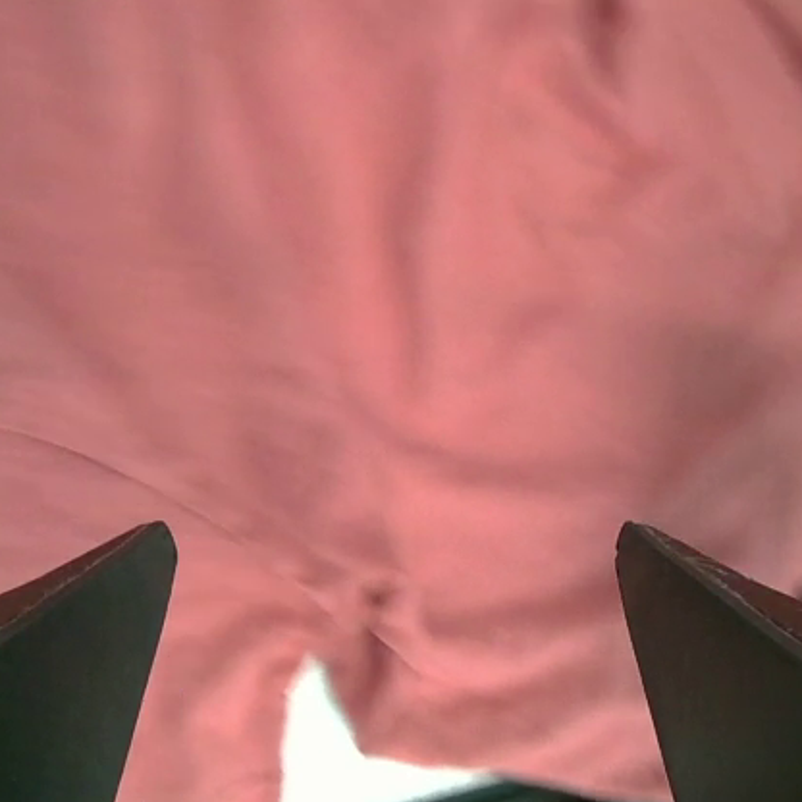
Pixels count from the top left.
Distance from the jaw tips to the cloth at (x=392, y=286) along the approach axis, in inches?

The approach depth from the fingertips to the cloth at (x=392, y=286) is about 4.4 in.

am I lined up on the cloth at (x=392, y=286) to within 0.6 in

No

